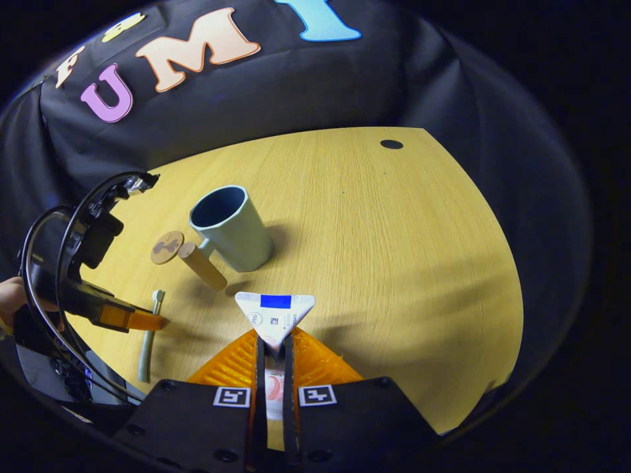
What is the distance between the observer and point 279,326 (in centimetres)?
11.8

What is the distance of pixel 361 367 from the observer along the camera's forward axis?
0.178m

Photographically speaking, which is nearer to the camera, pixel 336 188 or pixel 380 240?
pixel 380 240

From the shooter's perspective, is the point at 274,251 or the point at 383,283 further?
the point at 274,251

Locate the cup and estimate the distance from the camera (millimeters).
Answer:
[232,226], 215 millimeters

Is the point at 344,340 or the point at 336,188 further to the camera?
the point at 336,188

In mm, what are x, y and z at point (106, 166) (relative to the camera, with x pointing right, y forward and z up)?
(-899, 531, 383)

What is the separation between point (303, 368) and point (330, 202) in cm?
29.0

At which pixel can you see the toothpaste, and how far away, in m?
[275,314], 0.124 m

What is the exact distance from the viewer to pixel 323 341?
0.669 feet

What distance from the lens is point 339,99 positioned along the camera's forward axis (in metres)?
0.473

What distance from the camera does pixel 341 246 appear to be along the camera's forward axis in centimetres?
28.4

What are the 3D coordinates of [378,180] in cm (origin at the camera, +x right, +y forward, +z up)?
(11.9, 36.4, 11.5)

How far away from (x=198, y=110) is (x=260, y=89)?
0.211 meters

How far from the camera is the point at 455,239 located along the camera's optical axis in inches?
10.30

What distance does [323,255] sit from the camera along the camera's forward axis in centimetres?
27.9

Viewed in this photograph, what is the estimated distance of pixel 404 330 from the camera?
199 mm

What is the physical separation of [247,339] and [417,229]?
0.270 m

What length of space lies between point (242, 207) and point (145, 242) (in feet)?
1.100
